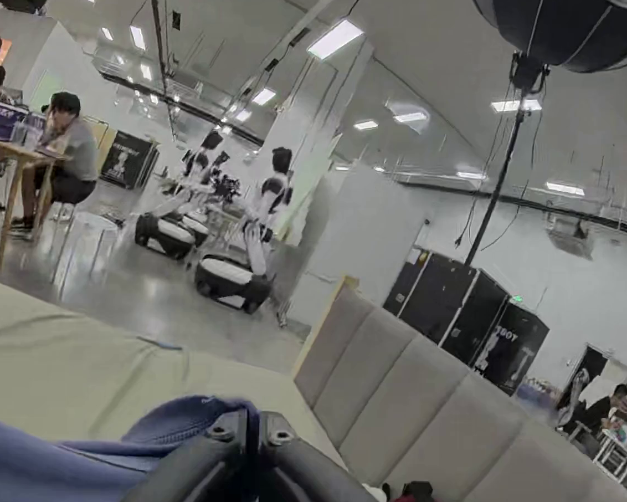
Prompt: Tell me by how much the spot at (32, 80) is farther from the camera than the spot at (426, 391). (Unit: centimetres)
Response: 326

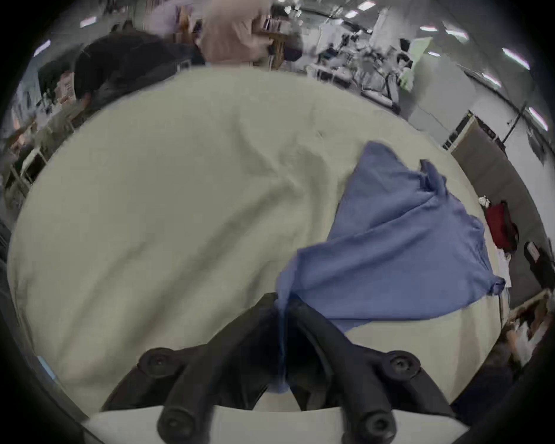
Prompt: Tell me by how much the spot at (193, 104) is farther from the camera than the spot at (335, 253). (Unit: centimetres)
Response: 16

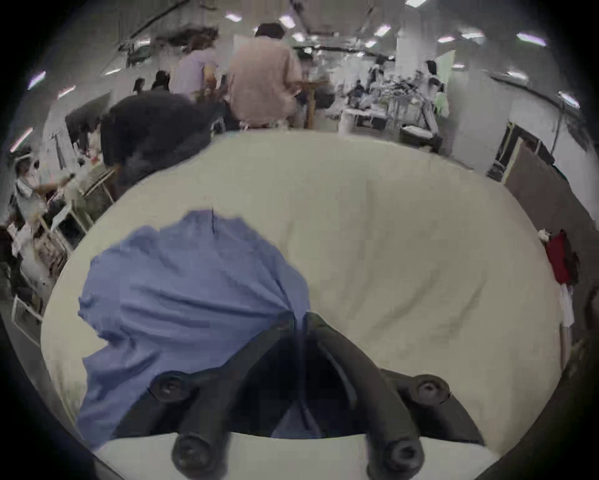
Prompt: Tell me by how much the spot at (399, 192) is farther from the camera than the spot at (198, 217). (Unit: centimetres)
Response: 9

